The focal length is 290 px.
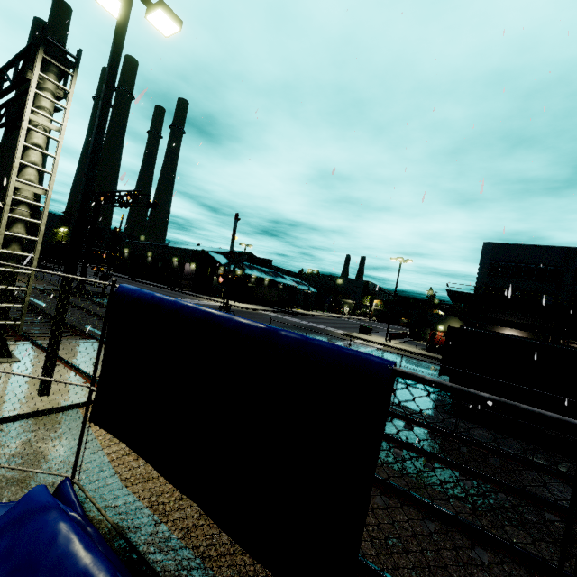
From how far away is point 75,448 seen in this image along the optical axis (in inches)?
208

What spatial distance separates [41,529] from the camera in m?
3.22

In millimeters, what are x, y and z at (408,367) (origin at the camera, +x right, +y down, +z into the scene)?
(9002, 5900, 21578)

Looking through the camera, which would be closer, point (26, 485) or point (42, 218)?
point (26, 485)

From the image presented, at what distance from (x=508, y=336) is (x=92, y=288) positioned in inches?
1327

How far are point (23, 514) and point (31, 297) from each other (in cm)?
2142

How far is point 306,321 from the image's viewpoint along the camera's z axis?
143 ft

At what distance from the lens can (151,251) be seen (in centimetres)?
6184

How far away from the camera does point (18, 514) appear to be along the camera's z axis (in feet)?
11.3

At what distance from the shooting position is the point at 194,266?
5672 centimetres

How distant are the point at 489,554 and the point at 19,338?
1407cm

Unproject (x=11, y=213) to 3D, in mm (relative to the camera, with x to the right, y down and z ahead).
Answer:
(-7522, -2043, 7828)

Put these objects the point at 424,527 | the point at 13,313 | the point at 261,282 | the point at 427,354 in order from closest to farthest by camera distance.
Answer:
the point at 424,527, the point at 13,313, the point at 427,354, the point at 261,282

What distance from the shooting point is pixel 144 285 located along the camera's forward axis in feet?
167

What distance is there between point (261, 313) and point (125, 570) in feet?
128

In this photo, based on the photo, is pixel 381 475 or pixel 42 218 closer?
pixel 381 475

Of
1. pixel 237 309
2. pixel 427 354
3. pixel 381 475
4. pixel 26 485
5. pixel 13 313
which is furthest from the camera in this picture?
pixel 237 309

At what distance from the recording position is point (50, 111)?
8.08m

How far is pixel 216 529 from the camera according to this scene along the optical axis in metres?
4.06

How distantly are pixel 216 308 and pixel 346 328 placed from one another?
20.7 m

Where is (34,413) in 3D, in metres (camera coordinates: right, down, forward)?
(-5.24, 2.58, 5.96)

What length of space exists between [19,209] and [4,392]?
4.79m

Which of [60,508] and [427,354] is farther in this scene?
[427,354]
